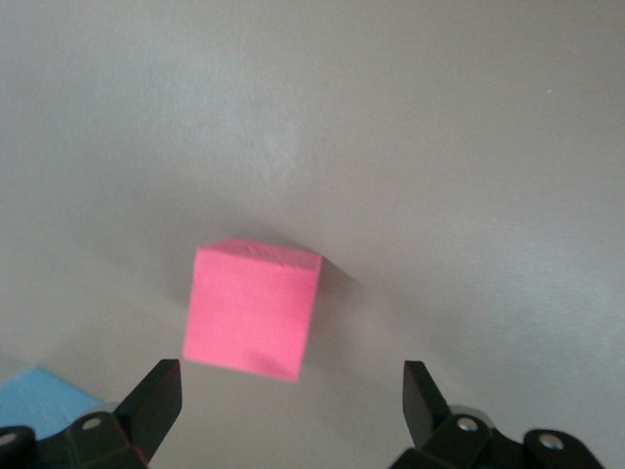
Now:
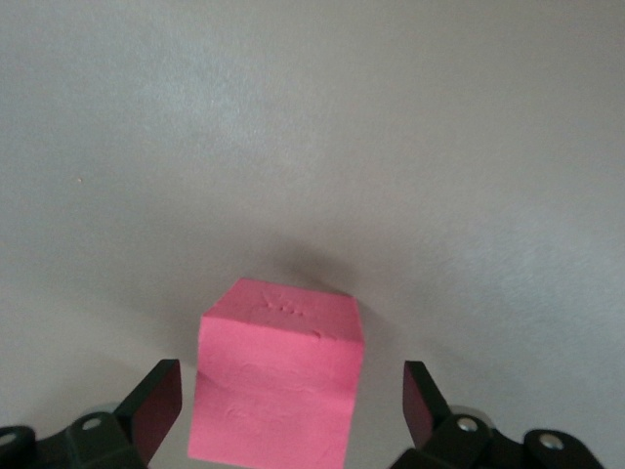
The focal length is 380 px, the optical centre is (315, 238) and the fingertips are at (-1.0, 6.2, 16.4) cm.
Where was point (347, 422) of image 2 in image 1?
[302, 329]
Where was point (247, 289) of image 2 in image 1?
[235, 241]
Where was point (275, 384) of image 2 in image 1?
[249, 300]
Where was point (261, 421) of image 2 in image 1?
[237, 326]
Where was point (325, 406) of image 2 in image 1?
[286, 317]
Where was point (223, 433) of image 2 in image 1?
[208, 337]
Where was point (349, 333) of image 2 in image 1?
[306, 265]
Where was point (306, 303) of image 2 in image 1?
[280, 253]
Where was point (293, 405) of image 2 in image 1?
[262, 316]
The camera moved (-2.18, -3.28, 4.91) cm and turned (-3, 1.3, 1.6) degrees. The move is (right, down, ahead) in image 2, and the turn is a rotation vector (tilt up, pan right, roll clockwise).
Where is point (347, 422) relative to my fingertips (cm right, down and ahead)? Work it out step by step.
Match in image 1: (302, 329)
Lens distortion: small
With the camera's turn undone = (302, 329) rotated by (3, -1.3, -1.6) degrees = (296, 309)
Disparity in y = 309 - 422 = -113 px
Pixels from centre = 309 - 238 = 71 px
Depth = (focal length * move down - pixels from centre * move ahead) / disparity = (380 * (-3.28) - 71 * 4.91) / (-113) = (-1246.4 - 348.61) / (-113) = -1595.01 / (-113) = 14.1 cm
Right of the camera = (x - centre x) * depth / focal length = (347 - 315) * 14.1 / 380 = 1.2 cm
Down from the camera = (y - centre y) * depth / focal length = (422 - 238) * 14.1 / 380 = 6.8 cm
From the fingertips = (right, down, depth) - fingertips = (1.2, 6.8, 14.1) - (-1.0, 6.2, 16.4) = (2.2, 0.6, -2.3) cm
Would the fingertips close on that exact spot? maybe
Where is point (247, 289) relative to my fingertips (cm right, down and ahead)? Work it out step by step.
Match in image 1: (235, 241)
Lens distortion: small
With the camera's turn undone = (235, 241) rotated by (3, -1.3, -1.6) degrees = (226, 223)
Disparity in y = 223 - 289 = -66 px
Pixels from centre = 223 - 238 = -15 px
Depth = (focal length * move down - pixels from centre * move ahead) / disparity = (380 * (-3.28) - (-15) * 4.91) / (-66) = (-1246.4 - (-73.65)) / (-66) = -1172.75 / (-66) = 17.8 cm
Right of the camera = (x - centre x) * depth / focal length = (247 - 315) * 17.8 / 380 = -3.2 cm
Down from the camera = (y - centre y) * depth / focal length = (289 - 238) * 17.8 / 380 = 2.4 cm
From the fingertips = (right, down, depth) - fingertips = (-3.2, 2.4, 17.8) - (-1.0, 6.2, 16.4) = (-2.2, -3.8, 1.4) cm
Would the fingertips close on that exact spot? no
